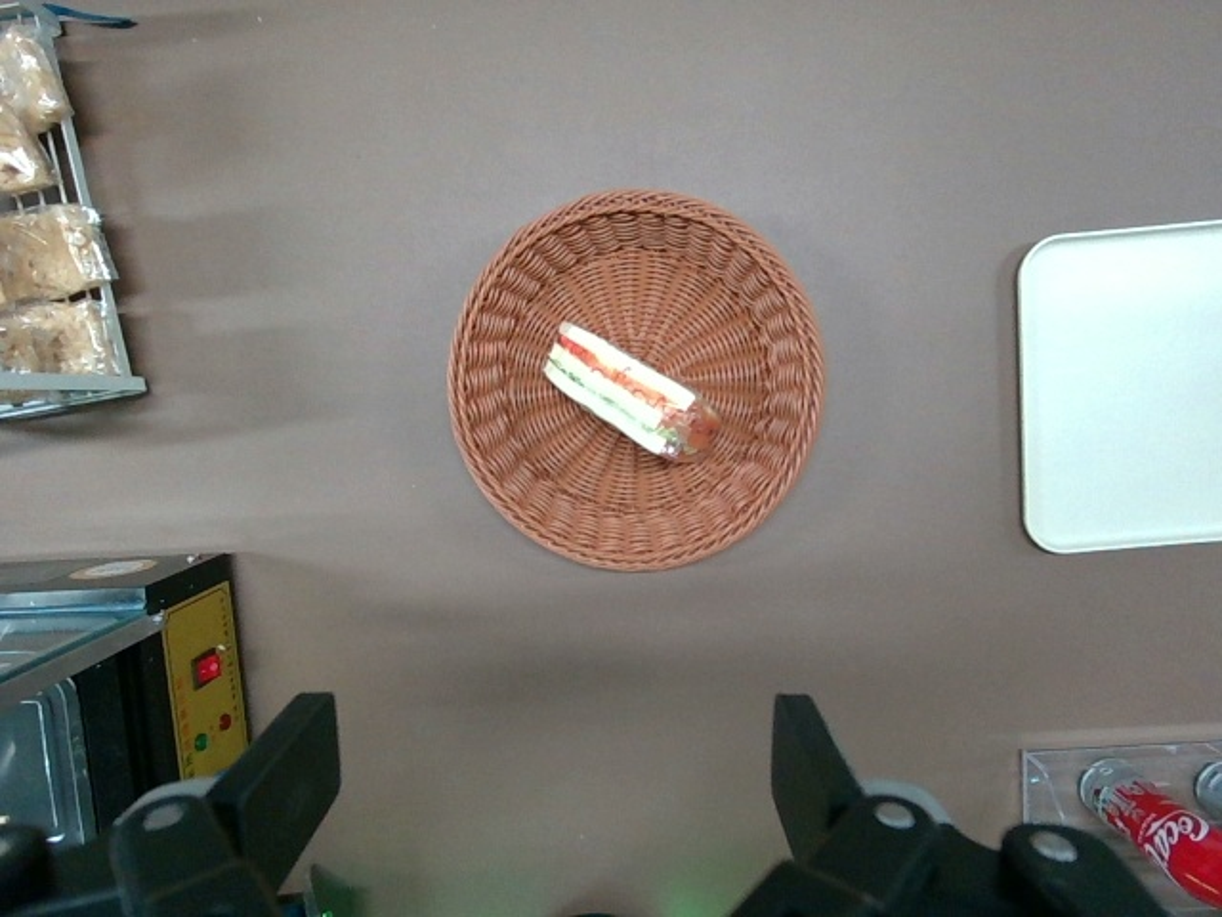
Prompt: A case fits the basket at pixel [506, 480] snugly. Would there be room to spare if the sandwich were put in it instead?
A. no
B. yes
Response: B

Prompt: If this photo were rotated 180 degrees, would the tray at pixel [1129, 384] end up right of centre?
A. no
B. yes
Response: A

